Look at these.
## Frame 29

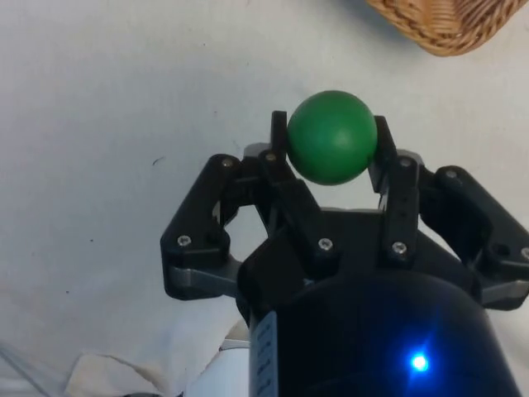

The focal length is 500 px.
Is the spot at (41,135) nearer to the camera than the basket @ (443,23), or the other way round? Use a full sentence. The nearer to the camera, of the basket @ (443,23) and the spot at (41,135), is the basket @ (443,23).
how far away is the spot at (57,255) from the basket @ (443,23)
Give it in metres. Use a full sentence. The segment joining the basket @ (443,23) and the spot at (57,255) has a length of 0.447 m.
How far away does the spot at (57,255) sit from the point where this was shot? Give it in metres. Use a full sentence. The range from the camera to the spot at (57,255) is 0.559 m.
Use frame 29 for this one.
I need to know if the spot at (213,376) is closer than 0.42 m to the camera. No.
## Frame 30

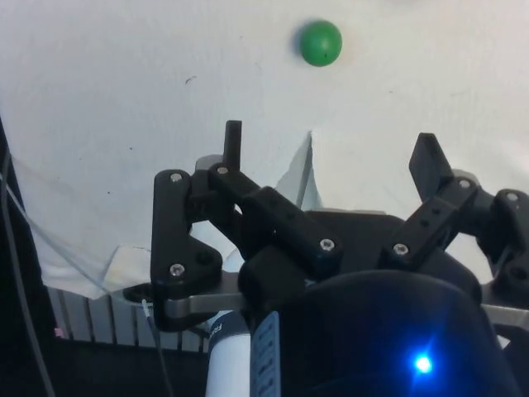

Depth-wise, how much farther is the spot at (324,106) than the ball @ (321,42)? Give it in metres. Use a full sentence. The camera's distance to the spot at (324,106) is greater than its distance to the ball @ (321,42) by 0.091 m.
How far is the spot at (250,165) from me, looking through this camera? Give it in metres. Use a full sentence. The distance from the camera to the spot at (250,165) is 0.639 m.
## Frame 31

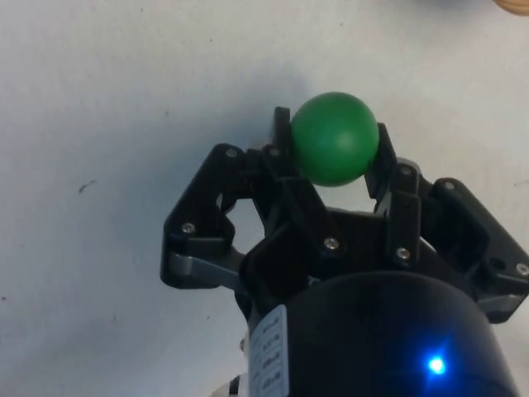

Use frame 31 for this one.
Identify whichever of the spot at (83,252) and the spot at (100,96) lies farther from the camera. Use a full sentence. Looking at the spot at (83,252) and the spot at (100,96), the one further back is the spot at (83,252).
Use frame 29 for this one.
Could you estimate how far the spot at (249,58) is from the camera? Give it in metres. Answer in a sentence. The distance between the camera and the spot at (249,58) comes out to 0.429 m.
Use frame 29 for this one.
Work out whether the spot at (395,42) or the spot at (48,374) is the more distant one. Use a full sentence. Given the spot at (395,42) and the spot at (48,374), the farther one from the lens is the spot at (48,374).
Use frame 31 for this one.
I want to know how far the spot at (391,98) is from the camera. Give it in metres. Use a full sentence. Judging by eye, the spot at (391,98) is 0.308 m from the camera.
